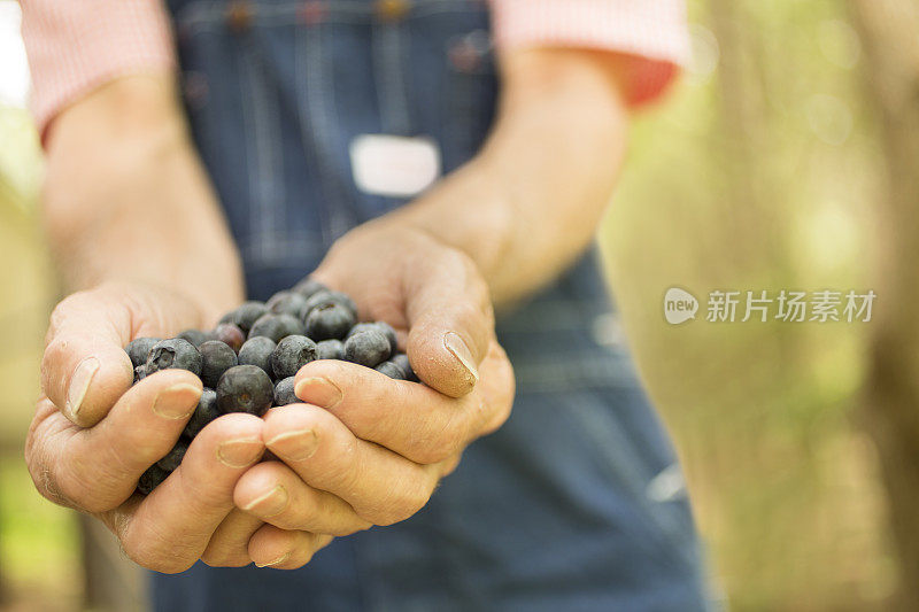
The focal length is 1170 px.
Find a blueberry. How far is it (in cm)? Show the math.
Pixel: (174, 356)
Opposite edges: (147, 357), (200, 356)
Apparent size = sqrt((200 - 147)^2 + (357 - 356)^2) = 53 px
Actual size ≈ 1.8 cm
Distance from the camera = focal length * actual size / apparent size = 1170 * 1.8 / 53 = 39.7 cm
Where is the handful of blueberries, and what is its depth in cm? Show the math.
Pixel: (264, 356)
Opposite edges: (136, 381), (381, 322)
Apparent size = sqrt((381 - 136)^2 + (381 - 322)^2) = 252 px
Actual size ≈ 8.9 cm
Distance from the camera = focal length * actual size / apparent size = 1170 * 8.9 / 252 = 41.3 cm
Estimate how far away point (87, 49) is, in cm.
56.3
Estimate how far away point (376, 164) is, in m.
0.565
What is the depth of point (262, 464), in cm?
37.4
